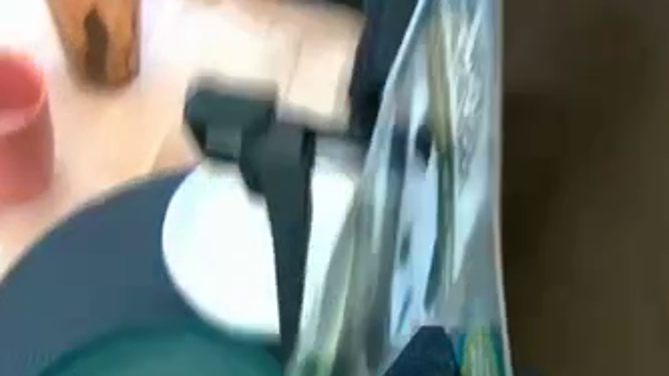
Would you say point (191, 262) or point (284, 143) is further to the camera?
point (191, 262)

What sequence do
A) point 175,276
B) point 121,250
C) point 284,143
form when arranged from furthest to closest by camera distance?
point 121,250 → point 175,276 → point 284,143

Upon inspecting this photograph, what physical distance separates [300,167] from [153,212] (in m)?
0.332

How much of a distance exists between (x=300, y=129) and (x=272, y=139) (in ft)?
0.042

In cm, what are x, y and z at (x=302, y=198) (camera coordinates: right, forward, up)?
(-1.2, 25.4, -0.4)

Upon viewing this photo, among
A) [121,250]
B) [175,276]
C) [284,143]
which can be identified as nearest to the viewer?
[284,143]

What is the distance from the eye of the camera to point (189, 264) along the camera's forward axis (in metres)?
0.478

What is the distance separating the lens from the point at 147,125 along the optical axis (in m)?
0.609

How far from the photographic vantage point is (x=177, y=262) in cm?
46.5

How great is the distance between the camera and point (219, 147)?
264 millimetres

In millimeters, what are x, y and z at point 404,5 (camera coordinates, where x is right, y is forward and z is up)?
(29, 270, 74)

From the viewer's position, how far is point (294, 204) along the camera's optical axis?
25.5 centimetres

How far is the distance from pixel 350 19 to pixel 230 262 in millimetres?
362

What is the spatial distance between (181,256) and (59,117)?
0.690 ft

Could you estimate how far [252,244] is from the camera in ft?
1.688

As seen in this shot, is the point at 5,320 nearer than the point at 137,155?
Yes

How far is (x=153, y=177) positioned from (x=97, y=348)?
0.169 m

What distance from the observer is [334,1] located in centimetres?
74.2

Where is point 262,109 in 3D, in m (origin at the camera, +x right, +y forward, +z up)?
(-0.028, 0.258, 0.030)

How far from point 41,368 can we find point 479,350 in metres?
0.452

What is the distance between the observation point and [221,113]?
0.257 metres

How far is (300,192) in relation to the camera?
254 mm
